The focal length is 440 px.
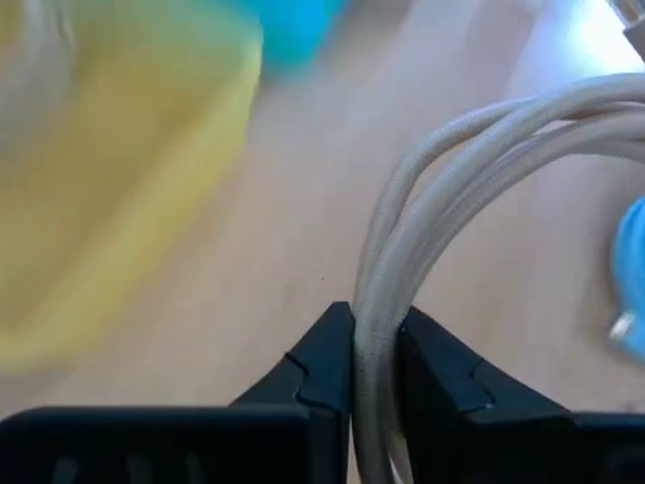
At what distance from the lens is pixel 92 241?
0.759 feet

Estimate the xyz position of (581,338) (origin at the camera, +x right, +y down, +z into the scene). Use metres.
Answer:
(0.158, 0.059, 0.260)

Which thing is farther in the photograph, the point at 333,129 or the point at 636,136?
the point at 333,129

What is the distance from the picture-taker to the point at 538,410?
0.06 m

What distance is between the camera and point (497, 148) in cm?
8.7

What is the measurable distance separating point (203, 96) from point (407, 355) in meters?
0.24

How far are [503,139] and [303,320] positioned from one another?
0.553 ft

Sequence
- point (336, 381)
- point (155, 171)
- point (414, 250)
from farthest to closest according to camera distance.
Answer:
point (155, 171), point (414, 250), point (336, 381)

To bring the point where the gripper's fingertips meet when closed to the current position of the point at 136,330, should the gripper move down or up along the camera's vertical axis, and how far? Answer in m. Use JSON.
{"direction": "down", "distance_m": 0.024}

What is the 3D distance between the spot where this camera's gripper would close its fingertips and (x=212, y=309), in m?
0.14

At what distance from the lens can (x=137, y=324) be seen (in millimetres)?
221

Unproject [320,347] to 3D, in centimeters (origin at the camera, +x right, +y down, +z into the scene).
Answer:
(0.0, 1.9, 7.9)

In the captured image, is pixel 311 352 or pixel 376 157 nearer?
pixel 311 352

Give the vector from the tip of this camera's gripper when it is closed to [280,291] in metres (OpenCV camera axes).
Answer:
(-0.035, 0.007, 0.131)

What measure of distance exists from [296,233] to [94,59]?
0.17 m

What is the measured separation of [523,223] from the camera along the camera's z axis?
284mm

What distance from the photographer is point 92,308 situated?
8.63 inches

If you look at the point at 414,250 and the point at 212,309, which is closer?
the point at 414,250

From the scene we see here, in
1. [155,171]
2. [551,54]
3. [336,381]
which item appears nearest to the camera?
[336,381]

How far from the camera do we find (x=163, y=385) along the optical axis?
0.697 feet

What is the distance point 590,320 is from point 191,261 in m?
0.24

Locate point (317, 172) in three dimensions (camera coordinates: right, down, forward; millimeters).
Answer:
(-3, -43, 271)

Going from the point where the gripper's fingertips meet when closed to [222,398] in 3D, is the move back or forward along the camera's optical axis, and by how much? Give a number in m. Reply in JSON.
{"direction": "forward", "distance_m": 0.106}

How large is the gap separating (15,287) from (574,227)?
1.091 feet

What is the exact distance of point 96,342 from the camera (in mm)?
214

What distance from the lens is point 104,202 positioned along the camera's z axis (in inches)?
9.45

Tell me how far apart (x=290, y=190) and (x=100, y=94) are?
12.9 centimetres
